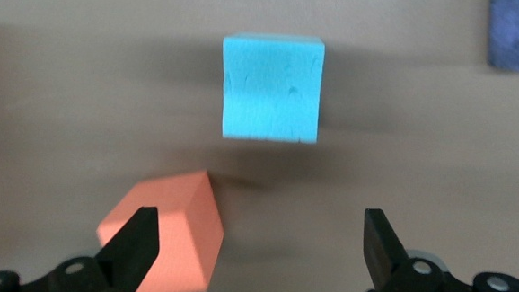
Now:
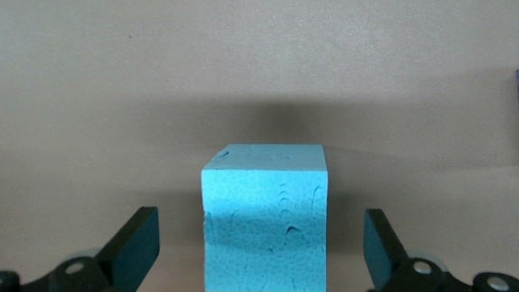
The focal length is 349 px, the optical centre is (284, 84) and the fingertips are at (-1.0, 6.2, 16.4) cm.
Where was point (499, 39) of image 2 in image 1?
out of view
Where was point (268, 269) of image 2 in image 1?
[272, 119]
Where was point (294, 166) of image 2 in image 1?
[298, 40]
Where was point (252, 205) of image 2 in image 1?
[263, 69]
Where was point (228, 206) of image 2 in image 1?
[244, 68]
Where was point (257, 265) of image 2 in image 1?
[264, 116]
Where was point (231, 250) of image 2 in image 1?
[244, 103]
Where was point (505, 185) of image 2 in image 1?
[467, 80]
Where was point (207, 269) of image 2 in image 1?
[225, 118]
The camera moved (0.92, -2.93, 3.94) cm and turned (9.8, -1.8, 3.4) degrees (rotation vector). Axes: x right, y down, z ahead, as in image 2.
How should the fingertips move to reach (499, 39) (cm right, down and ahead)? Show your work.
Same point in image 1: out of view, so can't triangulate
Estimated depth ≈ 21.1 cm
Right of the camera = (x - centre x) × depth / focal length = (499 - 284) × 21.1 / 349 = 13.0 cm
Down from the camera = (y - centre y) × depth / focal length = (39 - 84) × 21.1 / 349 = -2.7 cm
Offset = (right, down, depth) - fingertips = (13.0, -2.7, 21.1) - (-1.0, 6.2, 16.4) = (14.0, -8.9, 4.7) cm
Between the fingers? no
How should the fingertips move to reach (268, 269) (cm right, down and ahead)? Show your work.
Same point in image 1: (272, 119)
Lens distortion: small
Corrected for the turn = (272, 119) rotated by (-9.8, 1.8, -3.4) degrees = (287, 181)
Shift in y = 181 - 269 = -88 px
Pixels from centre = 181 - 84 = 97 px
Depth = (focal length × move down - pixels from centre × move ahead) / shift = (349 × (-2.93) - 97 × 3.94) / (-88) = (-1022.57 - 382.18) / (-88) = -1404.75 / (-88) = 16.0 cm
Right of the camera = (x - centre x) × depth / focal length = (268 - 284) × 16.0 / 349 = -0.7 cm
Down from the camera = (y - centre y) × depth / focal length = (269 - 84) × 16.0 / 349 = 8.5 cm
Offset = (right, down, depth) - fingertips = (-0.7, 8.5, 16.0) - (-1.0, 6.2, 16.4) = (0.3, 2.3, -0.4) cm
Between the fingers? no
